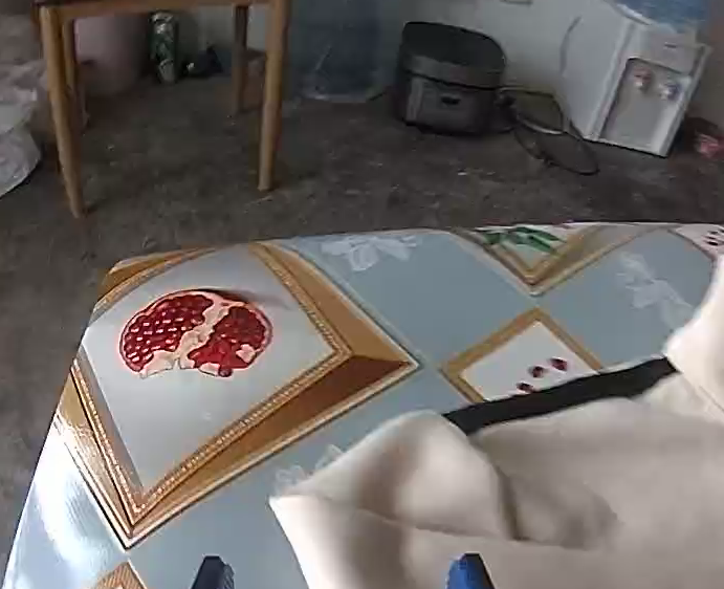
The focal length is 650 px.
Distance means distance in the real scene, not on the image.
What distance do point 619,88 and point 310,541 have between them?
1599mm

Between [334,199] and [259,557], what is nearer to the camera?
[259,557]

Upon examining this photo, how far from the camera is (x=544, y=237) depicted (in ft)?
1.127

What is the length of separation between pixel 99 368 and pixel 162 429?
4.7cm

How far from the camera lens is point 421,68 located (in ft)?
4.396

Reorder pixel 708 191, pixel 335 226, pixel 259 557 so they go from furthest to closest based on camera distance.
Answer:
1. pixel 708 191
2. pixel 335 226
3. pixel 259 557

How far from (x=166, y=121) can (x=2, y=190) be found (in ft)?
1.290

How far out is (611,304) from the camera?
30.7 centimetres

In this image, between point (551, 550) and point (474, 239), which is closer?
point (551, 550)

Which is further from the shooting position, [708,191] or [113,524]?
[708,191]

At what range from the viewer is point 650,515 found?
0.697 ft

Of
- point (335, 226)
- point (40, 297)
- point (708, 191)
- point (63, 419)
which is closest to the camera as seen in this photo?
point (63, 419)

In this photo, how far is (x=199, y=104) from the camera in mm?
1412

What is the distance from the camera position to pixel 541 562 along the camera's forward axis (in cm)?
18.3

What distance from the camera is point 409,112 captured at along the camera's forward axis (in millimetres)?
1404

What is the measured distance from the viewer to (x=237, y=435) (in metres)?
0.222

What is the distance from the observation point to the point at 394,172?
1.288m

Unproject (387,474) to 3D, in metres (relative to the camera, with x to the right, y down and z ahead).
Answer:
(0.008, 0.056, 0.195)

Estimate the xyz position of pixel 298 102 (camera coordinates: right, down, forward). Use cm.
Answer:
(-14.4, -45.7, 147.1)

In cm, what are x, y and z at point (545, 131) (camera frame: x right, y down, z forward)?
(46.2, -42.7, 156.6)

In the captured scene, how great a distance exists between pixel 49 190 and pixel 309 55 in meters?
0.674

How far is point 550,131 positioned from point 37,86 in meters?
1.199

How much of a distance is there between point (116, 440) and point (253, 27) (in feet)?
4.824
